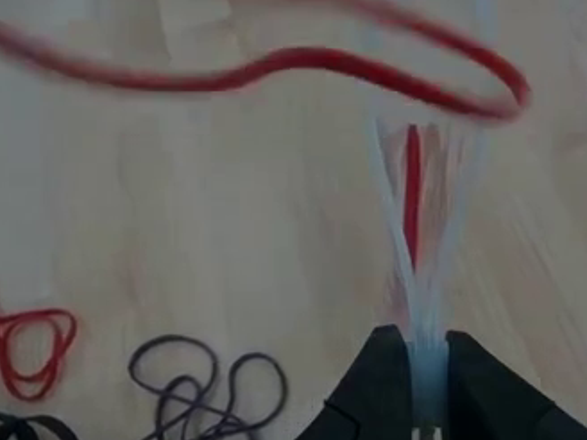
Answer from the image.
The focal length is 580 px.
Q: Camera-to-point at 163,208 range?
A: Around 320 mm.
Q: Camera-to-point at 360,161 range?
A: Around 305 mm.
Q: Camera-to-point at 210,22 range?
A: Around 371 mm.
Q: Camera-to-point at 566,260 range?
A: Around 257 mm.
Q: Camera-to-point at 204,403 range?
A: Around 269 mm.
